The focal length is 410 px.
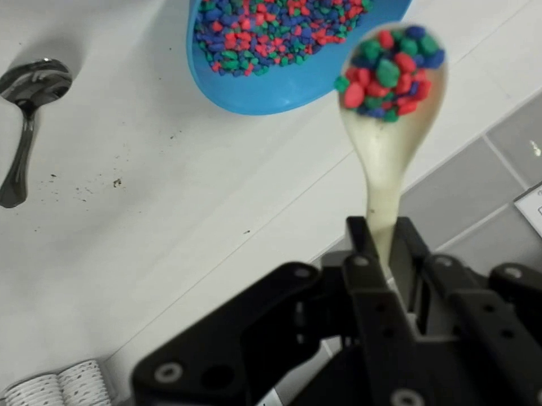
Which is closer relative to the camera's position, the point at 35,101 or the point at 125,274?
the point at 35,101

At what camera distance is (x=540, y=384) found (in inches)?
2.68

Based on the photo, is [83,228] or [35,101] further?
[83,228]

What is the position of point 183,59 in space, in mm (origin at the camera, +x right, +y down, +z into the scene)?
(-71, -117, 343)

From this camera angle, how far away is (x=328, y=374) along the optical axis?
0.085 metres

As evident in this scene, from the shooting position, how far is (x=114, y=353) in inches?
40.41

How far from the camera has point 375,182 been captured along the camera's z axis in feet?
0.494

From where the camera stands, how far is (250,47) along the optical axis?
31.3 cm

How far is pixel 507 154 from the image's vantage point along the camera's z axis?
534 millimetres

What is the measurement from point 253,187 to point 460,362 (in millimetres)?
531

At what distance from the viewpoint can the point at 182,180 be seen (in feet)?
1.648

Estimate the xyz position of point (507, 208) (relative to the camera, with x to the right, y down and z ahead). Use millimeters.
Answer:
(318, 8, 534)

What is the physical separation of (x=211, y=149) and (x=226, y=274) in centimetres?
40.1

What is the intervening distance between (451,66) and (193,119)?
38.3 centimetres

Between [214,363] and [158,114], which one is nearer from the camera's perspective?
[214,363]

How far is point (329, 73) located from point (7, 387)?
2.947 feet

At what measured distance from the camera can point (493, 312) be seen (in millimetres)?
91

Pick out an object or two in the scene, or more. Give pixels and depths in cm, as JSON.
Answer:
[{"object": "metal spoon", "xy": [26, 136], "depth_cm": 32.9}, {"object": "white spoon", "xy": [387, 150], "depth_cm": 14.6}]
